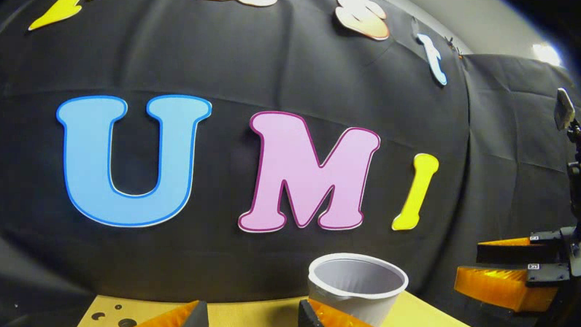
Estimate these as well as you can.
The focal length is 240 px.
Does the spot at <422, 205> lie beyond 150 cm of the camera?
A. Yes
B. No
B.
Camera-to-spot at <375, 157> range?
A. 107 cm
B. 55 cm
B.
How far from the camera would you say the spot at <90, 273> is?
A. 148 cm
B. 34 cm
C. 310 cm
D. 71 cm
B.
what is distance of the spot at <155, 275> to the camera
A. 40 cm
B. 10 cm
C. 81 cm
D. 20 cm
A.
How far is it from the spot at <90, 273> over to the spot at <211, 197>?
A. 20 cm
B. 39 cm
B.
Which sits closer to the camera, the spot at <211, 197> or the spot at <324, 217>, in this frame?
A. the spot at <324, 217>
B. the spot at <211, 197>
B.
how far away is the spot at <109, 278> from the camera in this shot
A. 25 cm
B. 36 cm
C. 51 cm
B.
